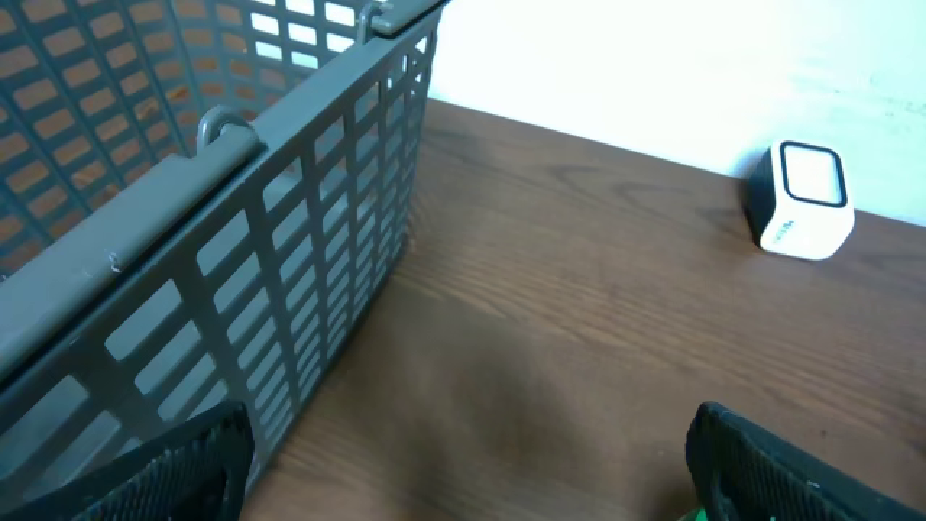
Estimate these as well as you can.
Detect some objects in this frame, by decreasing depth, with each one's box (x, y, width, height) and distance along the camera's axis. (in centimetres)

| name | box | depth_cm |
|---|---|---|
| white cube device | [745, 140, 109, 120] | 50.3 |
| gray plastic basket | [0, 0, 443, 512] | 12.6 |

